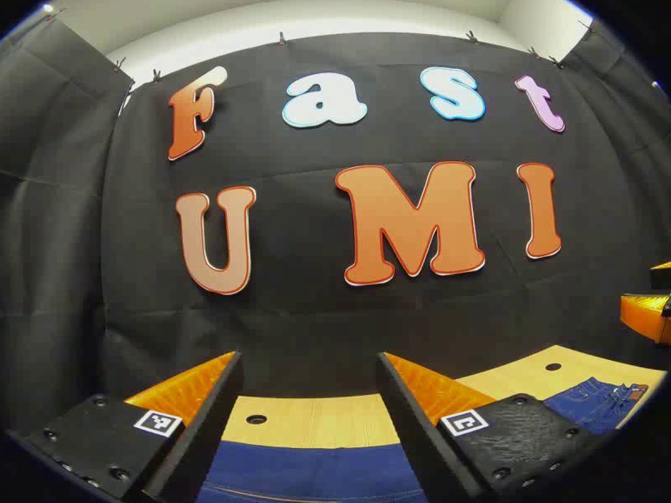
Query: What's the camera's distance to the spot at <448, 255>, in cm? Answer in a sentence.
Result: Along the camera's viewing axis, the spot at <448, 255> is 67.4 centimetres out.
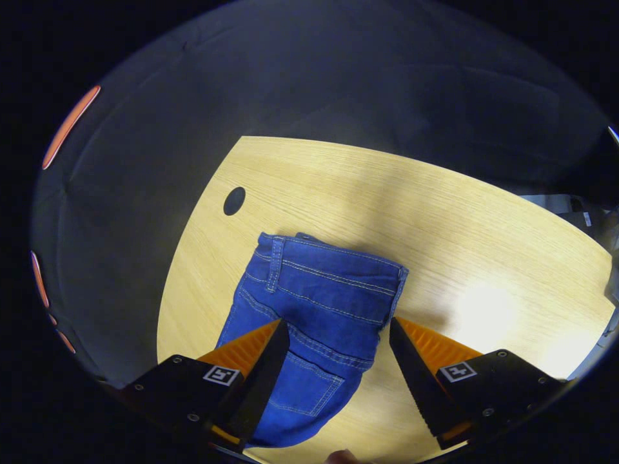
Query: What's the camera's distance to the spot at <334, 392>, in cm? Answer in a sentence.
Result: Along the camera's viewing axis, the spot at <334, 392> is 12.8 centimetres out.
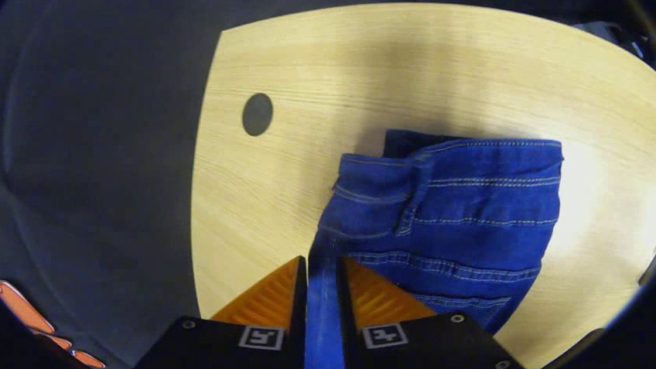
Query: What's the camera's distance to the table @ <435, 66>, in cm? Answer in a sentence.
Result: Along the camera's viewing axis, the table @ <435, 66> is 15.4 centimetres out.
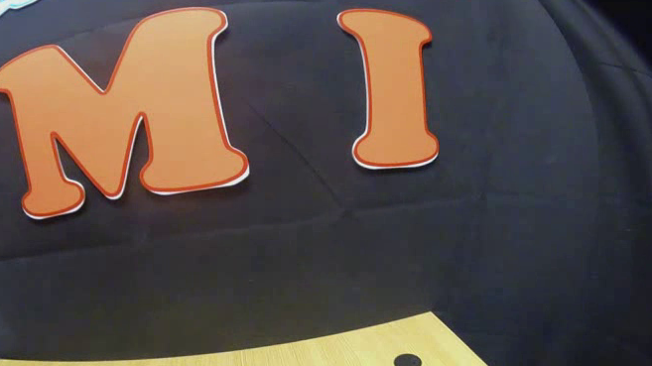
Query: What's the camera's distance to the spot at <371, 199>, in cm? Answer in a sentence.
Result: Along the camera's viewing axis, the spot at <371, 199> is 47.2 centimetres out.
